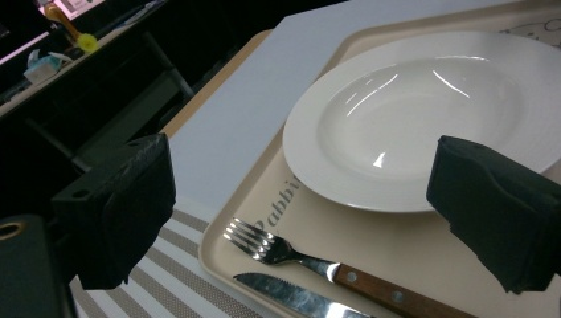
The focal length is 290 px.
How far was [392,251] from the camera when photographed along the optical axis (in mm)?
190

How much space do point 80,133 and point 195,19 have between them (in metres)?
0.983

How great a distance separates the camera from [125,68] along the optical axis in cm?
163.1

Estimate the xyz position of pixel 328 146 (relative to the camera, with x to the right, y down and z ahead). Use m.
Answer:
(0.044, -0.012, 0.263)

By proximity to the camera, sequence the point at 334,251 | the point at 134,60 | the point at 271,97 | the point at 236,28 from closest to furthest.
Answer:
1. the point at 334,251
2. the point at 271,97
3. the point at 236,28
4. the point at 134,60

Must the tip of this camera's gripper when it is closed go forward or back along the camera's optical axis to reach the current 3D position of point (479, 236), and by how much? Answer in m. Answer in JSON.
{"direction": "back", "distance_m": 0.035}

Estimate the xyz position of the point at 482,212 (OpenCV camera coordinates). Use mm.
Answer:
(53, 14, 74)

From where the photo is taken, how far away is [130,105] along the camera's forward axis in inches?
65.51

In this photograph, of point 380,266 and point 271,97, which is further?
point 271,97

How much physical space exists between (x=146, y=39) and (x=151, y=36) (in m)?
0.034

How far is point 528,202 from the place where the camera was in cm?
6.2

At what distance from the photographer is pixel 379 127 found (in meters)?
0.277

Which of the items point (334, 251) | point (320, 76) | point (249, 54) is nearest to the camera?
point (334, 251)

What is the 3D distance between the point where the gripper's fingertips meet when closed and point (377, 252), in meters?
0.117

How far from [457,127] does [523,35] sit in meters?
0.137

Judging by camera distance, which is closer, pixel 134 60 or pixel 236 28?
pixel 236 28

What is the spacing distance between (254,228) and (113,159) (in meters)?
0.180

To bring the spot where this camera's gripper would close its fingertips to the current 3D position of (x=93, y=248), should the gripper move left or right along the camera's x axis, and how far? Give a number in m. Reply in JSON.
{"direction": "left", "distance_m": 0.051}

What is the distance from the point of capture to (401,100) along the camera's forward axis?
0.291m

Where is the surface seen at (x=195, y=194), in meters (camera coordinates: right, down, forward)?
(-0.098, 0.040, 0.329)

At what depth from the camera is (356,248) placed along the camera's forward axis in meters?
0.202

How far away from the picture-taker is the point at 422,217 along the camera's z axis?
19.8 cm

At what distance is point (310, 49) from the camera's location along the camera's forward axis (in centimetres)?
47.5

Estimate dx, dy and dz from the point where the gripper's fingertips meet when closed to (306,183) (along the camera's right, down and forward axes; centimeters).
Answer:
(0.9, 1.6, 10.4)

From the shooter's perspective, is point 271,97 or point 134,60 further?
point 134,60

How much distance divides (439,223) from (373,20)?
0.376 metres

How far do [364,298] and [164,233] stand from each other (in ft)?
0.705
